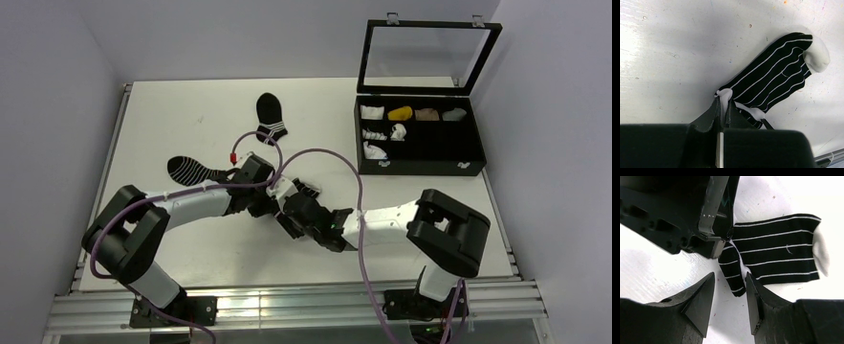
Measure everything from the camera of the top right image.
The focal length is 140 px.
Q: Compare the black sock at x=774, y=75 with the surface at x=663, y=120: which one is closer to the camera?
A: The surface at x=663, y=120
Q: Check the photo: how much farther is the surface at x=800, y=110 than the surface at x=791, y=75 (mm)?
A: 68 mm
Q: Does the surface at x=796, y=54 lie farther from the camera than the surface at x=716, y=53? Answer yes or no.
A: Yes
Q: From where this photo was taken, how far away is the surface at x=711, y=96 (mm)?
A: 153 mm
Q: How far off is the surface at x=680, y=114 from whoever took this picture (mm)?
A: 147 mm
